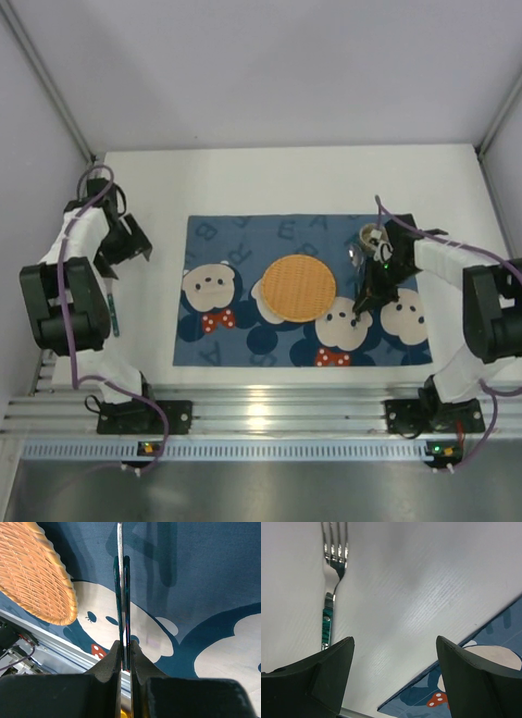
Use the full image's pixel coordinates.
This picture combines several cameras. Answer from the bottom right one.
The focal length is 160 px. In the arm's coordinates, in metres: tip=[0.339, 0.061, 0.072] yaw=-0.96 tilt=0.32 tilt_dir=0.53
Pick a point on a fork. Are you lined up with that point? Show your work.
Fork: at (329, 579)
Spot straight below the gripper: (393, 611)
Gap right in the picture ~ -0.070 m
Gap up in the picture ~ 0.043 m
Picture right, in the arm's axes = (cos(yaw), sin(yaw)) = (cos(-0.96), sin(-0.96)) = (0.574, -0.819)
Picture up, in the arm's axes = (-sin(yaw), cos(yaw)) = (0.819, 0.574)
Move = gap right * picture right + gap up * picture up = -0.070 * (0.574, -0.819) + 0.043 * (0.819, 0.574) = (-0.005, 0.082) m
New position = tip + move = (0.339, 0.061) + (-0.005, 0.082) = (0.334, 0.143) m
Length of the move = sqrt((-0.005)**2 + 0.082**2) = 0.082 m
Lined up (within 0.02 m)? 0.082 >= 0.02, so no
